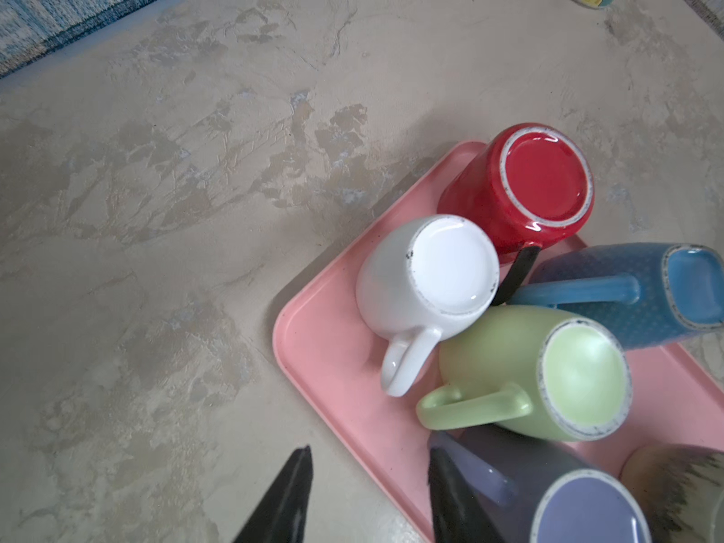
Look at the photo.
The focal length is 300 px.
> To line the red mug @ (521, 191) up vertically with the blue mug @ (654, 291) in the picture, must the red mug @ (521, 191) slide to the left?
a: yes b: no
b
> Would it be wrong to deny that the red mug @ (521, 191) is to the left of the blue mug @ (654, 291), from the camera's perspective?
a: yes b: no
a
